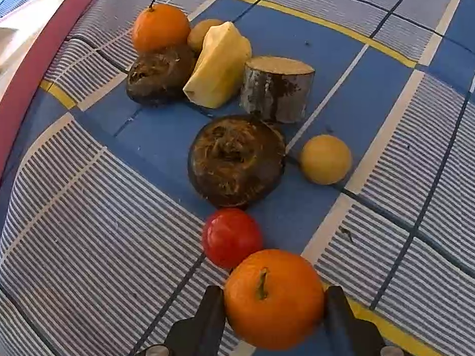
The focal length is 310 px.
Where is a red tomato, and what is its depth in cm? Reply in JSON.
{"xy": [231, 237], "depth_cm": 12.6}
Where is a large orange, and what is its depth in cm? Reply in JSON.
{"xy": [274, 298], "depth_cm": 10.3}
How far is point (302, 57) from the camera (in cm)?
18.2
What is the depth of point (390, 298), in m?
0.131
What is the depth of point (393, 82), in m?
0.172
